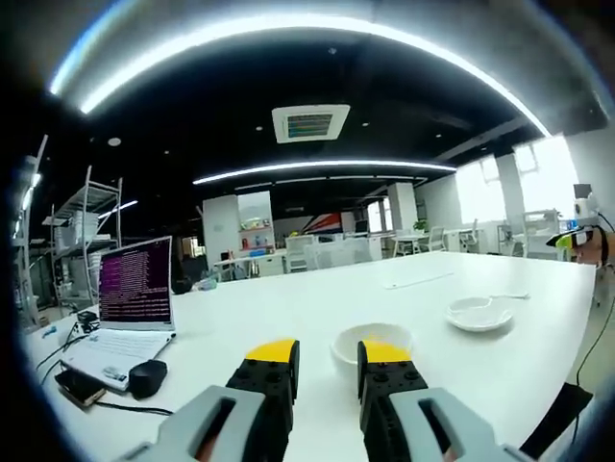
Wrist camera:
The spot at (280, 180) is at a depth of four hundred eighty centimetres.
The depth of the spot at (363, 102) is two hundred seven centimetres.
Looking at the spot at (344, 219) and the spot at (324, 131), what sits nearer the lens is the spot at (324, 131).
The camera sees the spot at (430, 98) at a depth of one hundred eighty-seven centimetres.
The camera sees the spot at (338, 246) at a depth of one hundred thirty-three centimetres.
The spot at (338, 246) and the spot at (324, 131) sit about two hundred two centimetres from each other.
